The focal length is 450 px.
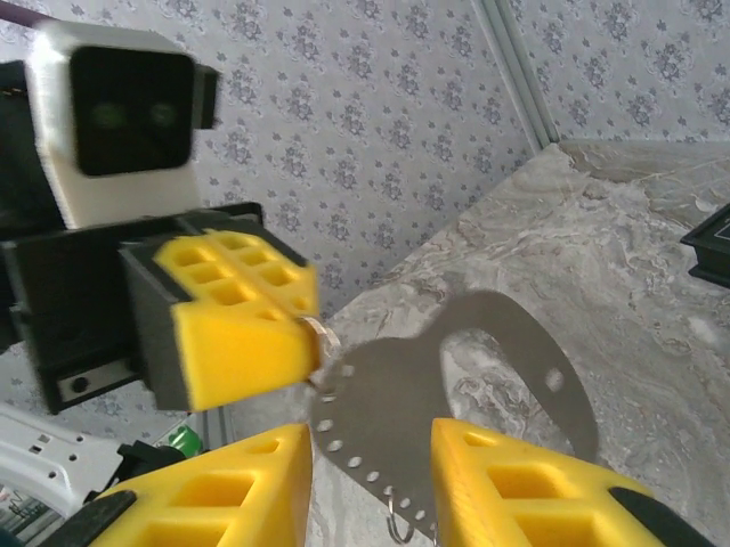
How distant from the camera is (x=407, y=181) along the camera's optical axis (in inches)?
30.52

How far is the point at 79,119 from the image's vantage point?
13.2 cm

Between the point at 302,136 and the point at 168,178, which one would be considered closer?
the point at 168,178

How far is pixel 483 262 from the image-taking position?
61.8 centimetres

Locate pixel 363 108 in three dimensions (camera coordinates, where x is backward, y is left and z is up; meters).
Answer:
(-0.712, 0.005, 0.265)

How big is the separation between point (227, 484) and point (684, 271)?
1.588 feet

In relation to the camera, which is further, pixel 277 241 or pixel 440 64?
pixel 440 64

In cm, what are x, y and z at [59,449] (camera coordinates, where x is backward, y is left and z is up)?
(-38.7, 26.9, -15.4)

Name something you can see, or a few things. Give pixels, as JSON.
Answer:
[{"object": "keyring", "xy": [323, 339]}]

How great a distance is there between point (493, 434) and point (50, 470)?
0.437 meters

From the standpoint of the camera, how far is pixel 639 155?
2.014 ft

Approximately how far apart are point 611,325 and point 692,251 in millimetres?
116

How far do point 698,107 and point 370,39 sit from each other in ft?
1.517

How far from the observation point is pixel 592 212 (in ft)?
1.874

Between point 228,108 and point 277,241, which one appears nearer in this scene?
point 277,241

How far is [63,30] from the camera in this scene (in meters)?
0.125

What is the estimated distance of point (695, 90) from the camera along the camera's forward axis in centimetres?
55.4

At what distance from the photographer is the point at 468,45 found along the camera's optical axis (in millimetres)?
744
